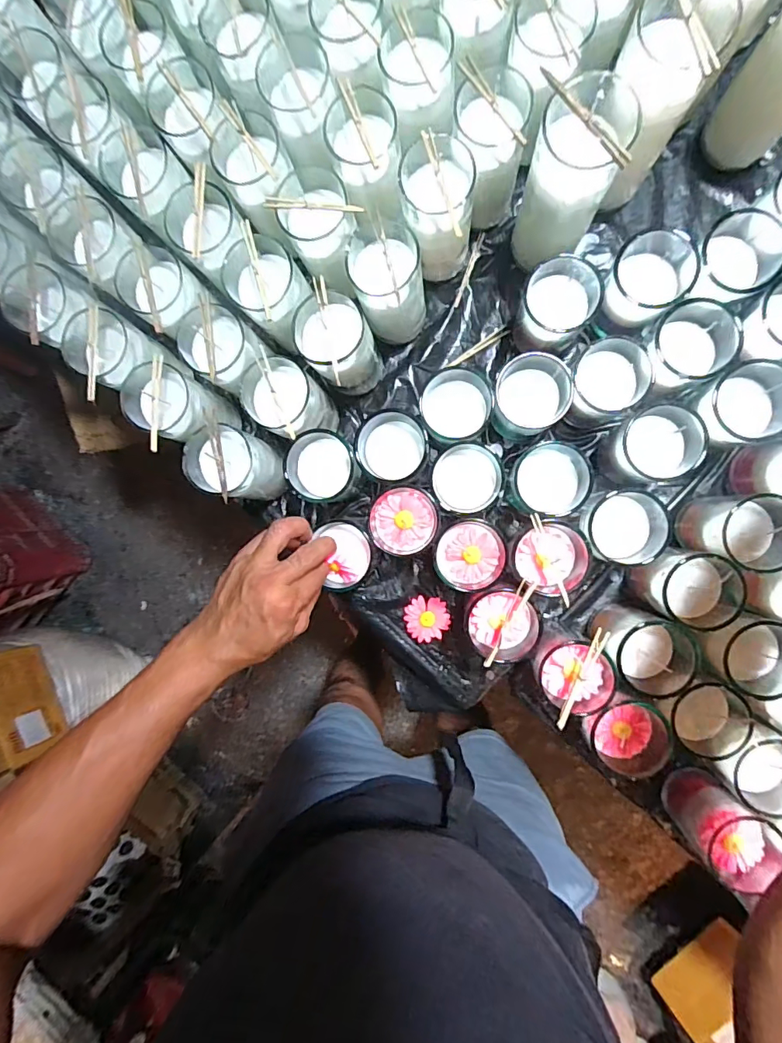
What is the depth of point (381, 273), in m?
0.443
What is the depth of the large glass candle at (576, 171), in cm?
42.8
